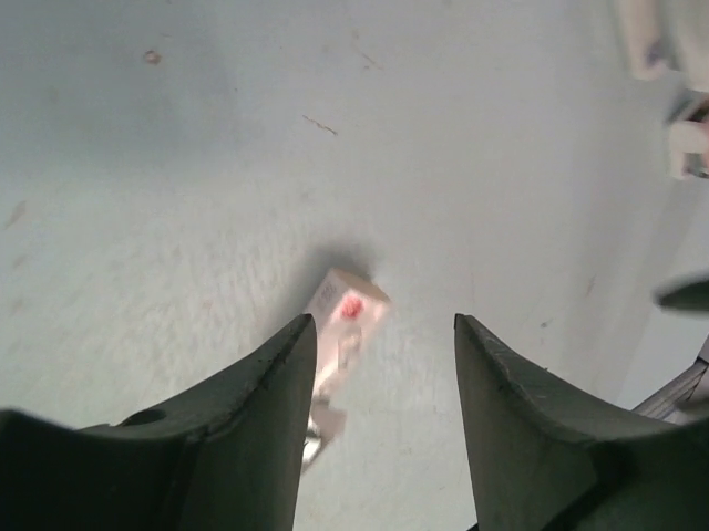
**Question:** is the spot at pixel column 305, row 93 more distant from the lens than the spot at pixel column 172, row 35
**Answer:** Yes.

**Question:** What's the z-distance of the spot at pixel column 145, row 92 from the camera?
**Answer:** 14.0 centimeters.

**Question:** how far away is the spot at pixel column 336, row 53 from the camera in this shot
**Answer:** Somewhere near 16.1 centimeters.

